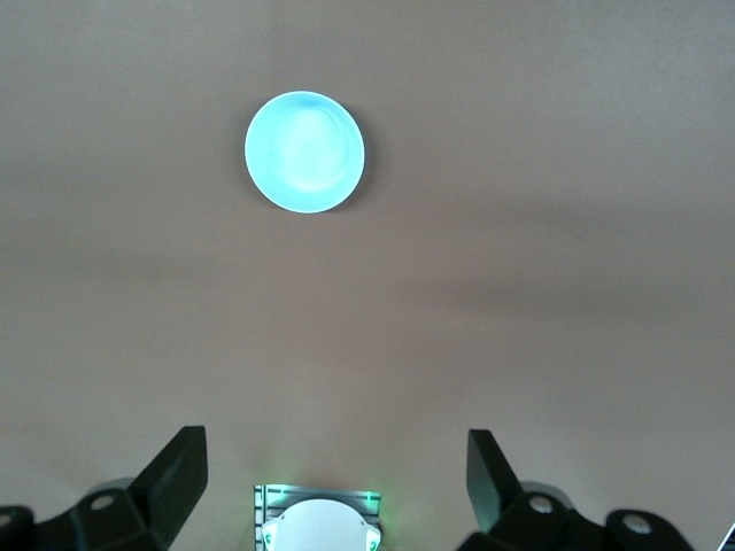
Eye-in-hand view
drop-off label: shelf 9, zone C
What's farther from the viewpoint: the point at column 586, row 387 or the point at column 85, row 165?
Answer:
It would be the point at column 586, row 387.
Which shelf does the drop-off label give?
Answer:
The label gives shelf 9.
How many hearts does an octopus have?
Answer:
Three hearts
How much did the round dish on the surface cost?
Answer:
I can't tell its price from a photo.
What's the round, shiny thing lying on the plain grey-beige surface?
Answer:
A light blue bowl
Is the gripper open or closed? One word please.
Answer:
Open
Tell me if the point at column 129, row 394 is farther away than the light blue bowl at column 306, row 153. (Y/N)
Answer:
Y
